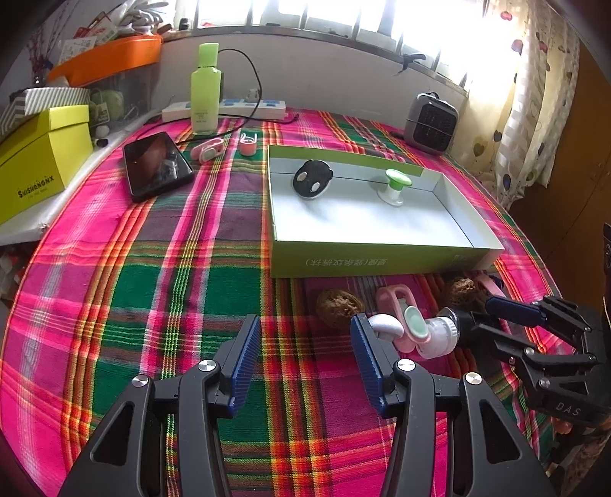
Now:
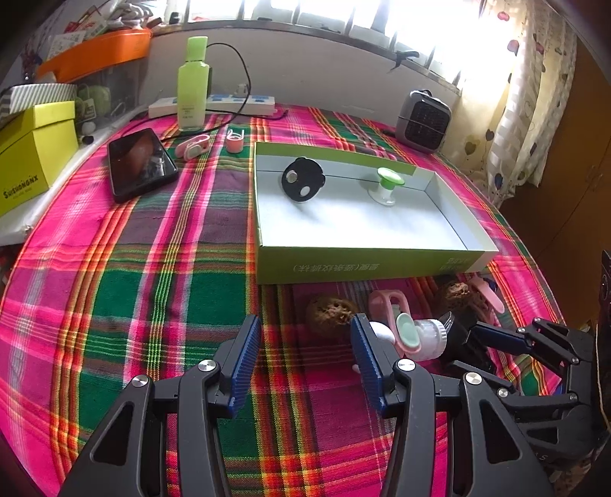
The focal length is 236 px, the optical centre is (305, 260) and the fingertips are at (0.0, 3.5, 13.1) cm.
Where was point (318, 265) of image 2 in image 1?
[329, 260]
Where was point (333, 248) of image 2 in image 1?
[342, 243]
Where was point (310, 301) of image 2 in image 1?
[320, 295]
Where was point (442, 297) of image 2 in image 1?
[448, 292]
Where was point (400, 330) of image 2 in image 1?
[408, 322]
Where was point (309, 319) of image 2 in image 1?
[319, 312]
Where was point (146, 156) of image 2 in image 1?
[159, 159]
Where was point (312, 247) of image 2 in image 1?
[322, 242]
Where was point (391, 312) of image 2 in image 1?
[398, 306]
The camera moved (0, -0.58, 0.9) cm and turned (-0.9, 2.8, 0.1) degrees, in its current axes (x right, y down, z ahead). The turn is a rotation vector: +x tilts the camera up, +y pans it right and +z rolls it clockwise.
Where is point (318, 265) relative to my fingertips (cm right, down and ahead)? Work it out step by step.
Same point in image 1: (329, 260)
Lens distortion: small
With the camera's turn undone = (329, 260) rotated by (0.9, -2.8, -0.1) degrees = (317, 256)
Shift in y = 256 - 265 = -9 px, too small to triangulate
Depth by eye ≈ 14.2 cm
Right of the camera = (x - centre x) × depth / focal length = (318 - 305) × 14.2 / 236 = 0.8 cm
Down from the camera = (y - centre y) × depth / focal length = (265 - 260) × 14.2 / 236 = 0.3 cm
From the fingertips = (right, down, depth) - fingertips = (0.8, 0.3, 14.2) - (0.0, 3.5, 13.1) = (0.8, -3.2, 1.1) cm
Between the fingers? no
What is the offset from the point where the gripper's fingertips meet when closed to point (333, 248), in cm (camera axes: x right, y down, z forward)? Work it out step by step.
Same point in image 1: (342, 243)
Lens distortion: small
With the camera's turn undone = (342, 243) rotated by (0.9, -2.8, -0.1) degrees = (330, 239)
Shift in y = 239 - 248 = -9 px, too small to triangulate
Depth by eye ≈ 13.2 cm
Right of the camera = (x - centre x) × depth / focal length = (333 - 305) × 13.2 / 236 = 1.6 cm
Down from the camera = (y - centre y) × depth / focal length = (248 - 260) × 13.2 / 236 = -0.7 cm
From the fingertips = (right, down, depth) - fingertips = (1.6, -0.7, 13.2) - (0.0, 3.5, 13.1) = (1.6, -4.2, 0.1) cm
Between the fingers? no
